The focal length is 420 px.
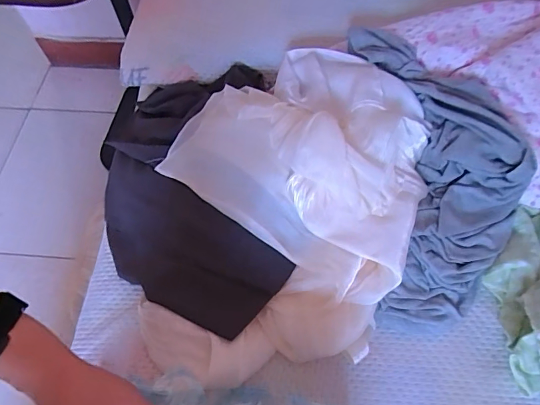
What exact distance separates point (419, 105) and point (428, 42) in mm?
105

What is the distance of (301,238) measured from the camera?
0.588m

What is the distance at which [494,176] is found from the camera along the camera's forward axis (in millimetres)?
592

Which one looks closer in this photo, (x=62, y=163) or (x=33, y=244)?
(x=33, y=244)

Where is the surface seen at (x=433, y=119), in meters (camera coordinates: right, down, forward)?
(0.245, -0.124, 0.626)

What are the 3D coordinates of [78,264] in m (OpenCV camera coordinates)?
(-0.514, 0.168, 1.155)

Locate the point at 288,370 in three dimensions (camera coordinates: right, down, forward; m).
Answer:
(0.026, 0.230, 0.580)

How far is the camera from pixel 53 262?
1196 millimetres

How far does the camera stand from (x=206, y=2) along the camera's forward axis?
3.714 feet

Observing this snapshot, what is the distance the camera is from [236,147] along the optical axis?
62.1 cm

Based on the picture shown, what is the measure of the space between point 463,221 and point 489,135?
0.127 m

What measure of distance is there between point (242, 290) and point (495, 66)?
19.15 inches

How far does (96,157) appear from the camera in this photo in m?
1.413

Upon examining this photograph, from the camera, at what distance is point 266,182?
23.49 inches

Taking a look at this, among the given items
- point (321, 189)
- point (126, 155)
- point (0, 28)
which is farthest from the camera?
point (0, 28)

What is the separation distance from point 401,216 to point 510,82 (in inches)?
10.11

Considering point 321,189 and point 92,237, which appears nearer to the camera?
point 321,189

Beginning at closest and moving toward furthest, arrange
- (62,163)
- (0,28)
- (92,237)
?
(92,237), (62,163), (0,28)

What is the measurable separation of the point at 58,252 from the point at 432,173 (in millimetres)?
1048

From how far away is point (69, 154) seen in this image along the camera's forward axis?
1.436 m

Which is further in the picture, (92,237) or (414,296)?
(92,237)

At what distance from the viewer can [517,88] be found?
1.965 ft

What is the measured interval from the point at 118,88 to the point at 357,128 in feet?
3.701
